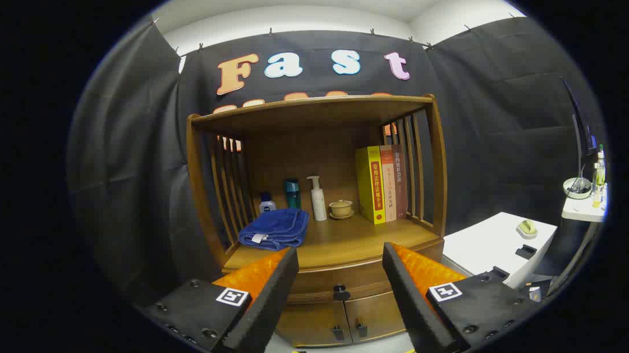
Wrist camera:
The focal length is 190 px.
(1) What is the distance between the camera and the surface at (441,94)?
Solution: 0.947m
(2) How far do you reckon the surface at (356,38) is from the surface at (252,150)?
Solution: 1.081m
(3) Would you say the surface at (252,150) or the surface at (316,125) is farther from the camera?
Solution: The surface at (252,150)
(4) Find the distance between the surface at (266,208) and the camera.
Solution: 0.678m
